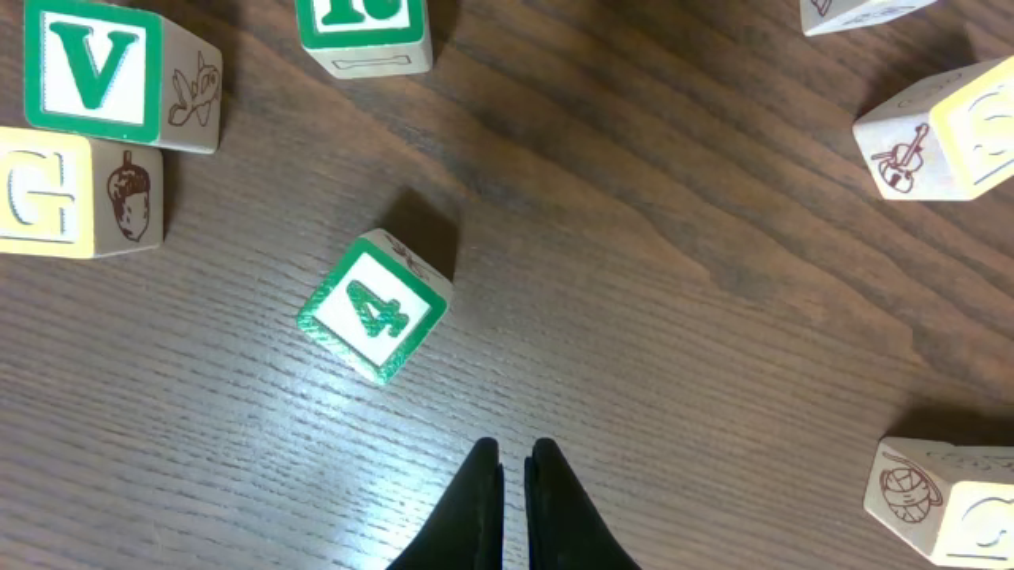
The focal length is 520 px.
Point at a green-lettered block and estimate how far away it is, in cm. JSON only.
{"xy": [374, 309], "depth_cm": 13.4}
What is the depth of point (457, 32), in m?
0.152
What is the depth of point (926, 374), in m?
0.185
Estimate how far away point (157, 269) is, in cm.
15.7
